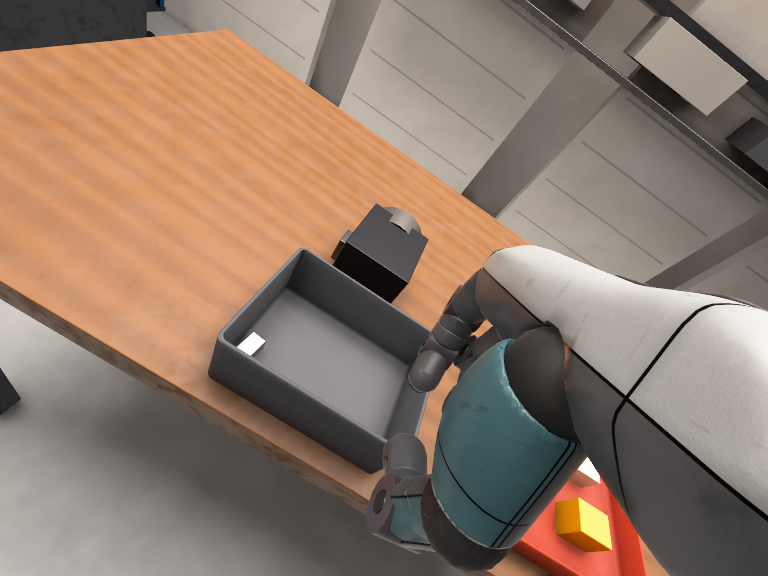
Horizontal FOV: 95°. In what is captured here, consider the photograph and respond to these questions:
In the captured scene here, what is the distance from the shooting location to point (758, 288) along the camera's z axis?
2.261 metres

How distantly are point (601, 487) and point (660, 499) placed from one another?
69.9 cm

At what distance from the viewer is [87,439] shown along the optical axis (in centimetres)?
94.0

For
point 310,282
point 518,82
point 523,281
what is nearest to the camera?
point 523,281

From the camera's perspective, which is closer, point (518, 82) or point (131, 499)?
point (131, 499)

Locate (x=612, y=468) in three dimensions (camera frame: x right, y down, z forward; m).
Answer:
(0.045, 0.036, 0.069)

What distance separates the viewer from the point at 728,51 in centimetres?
157.9

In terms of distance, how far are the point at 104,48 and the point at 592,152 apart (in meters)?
2.320

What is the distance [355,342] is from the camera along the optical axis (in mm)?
537

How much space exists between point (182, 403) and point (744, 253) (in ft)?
10.179

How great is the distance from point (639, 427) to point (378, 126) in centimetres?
262.3

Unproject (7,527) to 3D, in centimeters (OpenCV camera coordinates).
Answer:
(-85.2, 54.2, 79.0)

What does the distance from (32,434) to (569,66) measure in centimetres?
301.7

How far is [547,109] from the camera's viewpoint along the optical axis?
7.781ft

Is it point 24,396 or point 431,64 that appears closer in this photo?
point 24,396

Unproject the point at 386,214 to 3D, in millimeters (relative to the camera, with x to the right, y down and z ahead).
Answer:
(4, -124, 590)

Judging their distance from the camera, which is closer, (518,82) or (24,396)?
(24,396)

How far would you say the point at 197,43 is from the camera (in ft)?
2.765

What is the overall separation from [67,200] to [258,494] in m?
0.939

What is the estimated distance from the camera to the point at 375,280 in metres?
0.530

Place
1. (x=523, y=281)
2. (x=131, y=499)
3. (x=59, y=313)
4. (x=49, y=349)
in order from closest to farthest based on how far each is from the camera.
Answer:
(x=523, y=281) → (x=59, y=313) → (x=131, y=499) → (x=49, y=349)

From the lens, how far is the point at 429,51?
81.04 inches

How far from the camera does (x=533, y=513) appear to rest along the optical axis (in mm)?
95
